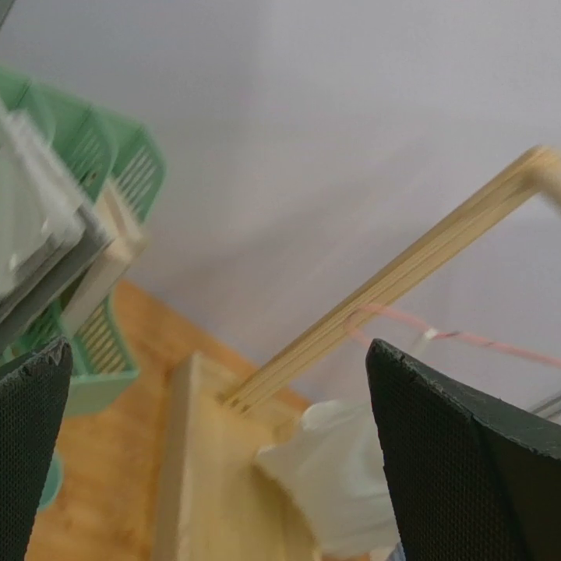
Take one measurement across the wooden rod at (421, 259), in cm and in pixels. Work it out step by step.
Physical size: about 55.9 cm
Edges: (234, 409), (555, 153)
Size in pixels = sqrt((555 - 234)^2 + (409 - 153)^2) = 411 px
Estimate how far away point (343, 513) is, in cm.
58.3
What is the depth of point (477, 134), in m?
0.748
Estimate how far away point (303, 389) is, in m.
1.026
